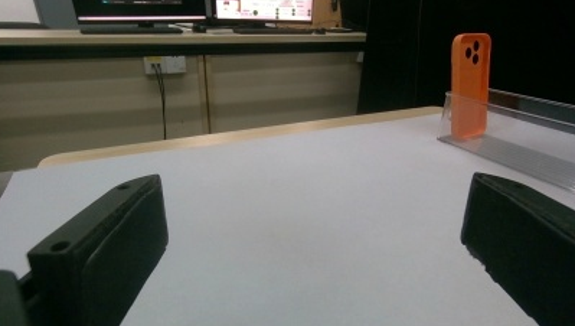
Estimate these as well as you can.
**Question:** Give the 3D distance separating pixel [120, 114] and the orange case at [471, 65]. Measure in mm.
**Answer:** 1327 mm

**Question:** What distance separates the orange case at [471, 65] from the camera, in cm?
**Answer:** 47.3 cm

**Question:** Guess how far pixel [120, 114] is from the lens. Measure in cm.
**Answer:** 134.0 cm

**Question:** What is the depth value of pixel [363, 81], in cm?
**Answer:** 150.6 cm

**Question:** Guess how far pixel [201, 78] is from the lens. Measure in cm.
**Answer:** 145.8 cm

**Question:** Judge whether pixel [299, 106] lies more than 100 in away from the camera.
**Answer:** no

